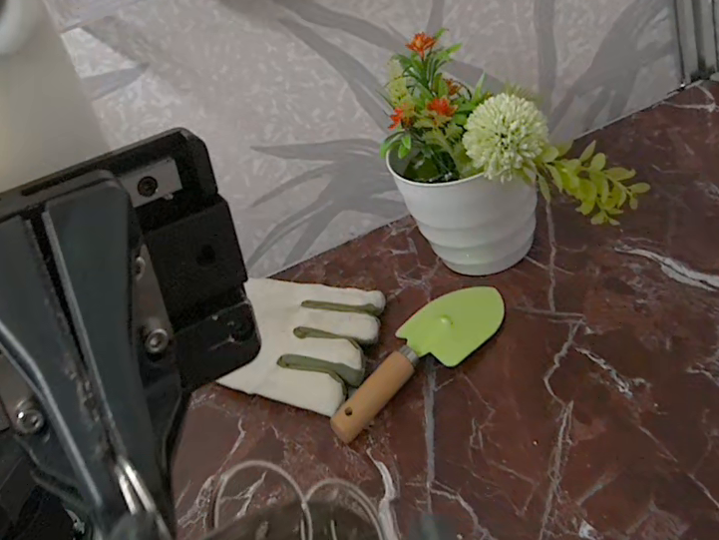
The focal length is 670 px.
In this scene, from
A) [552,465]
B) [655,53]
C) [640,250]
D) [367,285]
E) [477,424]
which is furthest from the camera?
[655,53]

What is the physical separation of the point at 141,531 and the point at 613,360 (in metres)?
0.512

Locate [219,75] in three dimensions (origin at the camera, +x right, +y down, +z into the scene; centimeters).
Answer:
(-15.7, -20.3, 71.3)

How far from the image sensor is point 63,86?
0.160 m

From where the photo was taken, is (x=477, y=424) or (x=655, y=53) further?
(x=655, y=53)

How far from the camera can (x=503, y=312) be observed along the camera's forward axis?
61.8cm

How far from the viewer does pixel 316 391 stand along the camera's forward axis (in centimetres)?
59.7

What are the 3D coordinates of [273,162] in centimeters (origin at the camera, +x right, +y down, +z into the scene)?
(-10.5, -12.1, 78.5)

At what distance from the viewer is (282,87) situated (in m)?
0.738

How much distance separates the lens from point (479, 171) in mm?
576

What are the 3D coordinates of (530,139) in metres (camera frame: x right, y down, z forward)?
(0.128, -0.098, 0.534)

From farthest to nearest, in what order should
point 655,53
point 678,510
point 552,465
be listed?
1. point 655,53
2. point 552,465
3. point 678,510

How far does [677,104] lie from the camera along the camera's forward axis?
755 mm

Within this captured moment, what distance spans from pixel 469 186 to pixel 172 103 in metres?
0.348

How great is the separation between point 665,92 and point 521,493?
0.560 metres

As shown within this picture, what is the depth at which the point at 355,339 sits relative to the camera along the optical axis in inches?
24.90

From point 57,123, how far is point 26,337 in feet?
0.191

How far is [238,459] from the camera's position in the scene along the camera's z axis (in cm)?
59.4

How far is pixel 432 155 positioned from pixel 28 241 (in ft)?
1.618

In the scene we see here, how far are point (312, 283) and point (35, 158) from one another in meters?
0.542

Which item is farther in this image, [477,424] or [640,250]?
[640,250]

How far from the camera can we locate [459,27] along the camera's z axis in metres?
0.750
